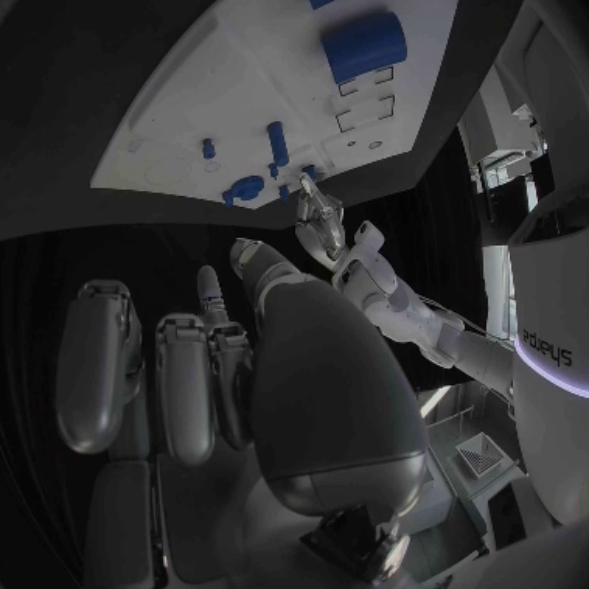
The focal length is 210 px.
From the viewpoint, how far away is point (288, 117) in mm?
191

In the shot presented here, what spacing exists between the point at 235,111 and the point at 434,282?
1.590m

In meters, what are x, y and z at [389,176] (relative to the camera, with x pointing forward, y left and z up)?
(0.522, -0.268, 0.259)

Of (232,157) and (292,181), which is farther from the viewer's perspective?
(292,181)

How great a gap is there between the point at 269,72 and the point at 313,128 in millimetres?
113

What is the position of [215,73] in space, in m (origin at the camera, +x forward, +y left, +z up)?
(0.112, 0.052, 0.129)

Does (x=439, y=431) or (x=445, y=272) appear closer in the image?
(x=445, y=272)

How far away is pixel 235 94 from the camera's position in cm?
13.9

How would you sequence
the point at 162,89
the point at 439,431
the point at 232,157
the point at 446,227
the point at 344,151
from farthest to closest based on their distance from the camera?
the point at 439,431, the point at 446,227, the point at 344,151, the point at 232,157, the point at 162,89

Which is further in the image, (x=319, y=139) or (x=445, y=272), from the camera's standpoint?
(x=445, y=272)

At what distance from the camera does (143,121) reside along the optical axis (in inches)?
4.66

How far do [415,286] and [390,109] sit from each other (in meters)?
1.397

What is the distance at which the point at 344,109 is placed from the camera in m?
0.189

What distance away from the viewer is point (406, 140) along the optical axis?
31.1 centimetres

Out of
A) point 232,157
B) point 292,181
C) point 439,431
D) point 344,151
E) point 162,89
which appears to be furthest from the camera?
point 439,431

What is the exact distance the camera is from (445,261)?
129.5 cm

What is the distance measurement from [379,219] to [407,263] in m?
0.324

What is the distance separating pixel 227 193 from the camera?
1.144ft

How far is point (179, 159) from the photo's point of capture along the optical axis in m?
0.209

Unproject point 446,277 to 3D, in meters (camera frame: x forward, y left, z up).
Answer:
(1.310, -1.105, 0.106)

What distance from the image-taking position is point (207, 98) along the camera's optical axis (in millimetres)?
131

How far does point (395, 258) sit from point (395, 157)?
1.001 meters

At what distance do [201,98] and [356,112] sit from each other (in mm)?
159
